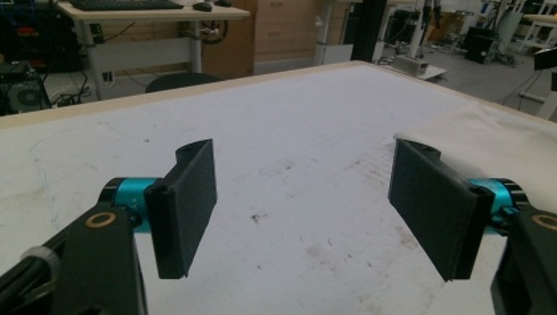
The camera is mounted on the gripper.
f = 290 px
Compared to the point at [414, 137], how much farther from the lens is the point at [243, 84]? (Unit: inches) 4.3
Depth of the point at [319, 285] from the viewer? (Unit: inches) 7.1
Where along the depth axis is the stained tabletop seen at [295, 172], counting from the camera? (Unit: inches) 11.0
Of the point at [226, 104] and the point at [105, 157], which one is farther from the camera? point at [226, 104]
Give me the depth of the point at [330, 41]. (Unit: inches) 92.3
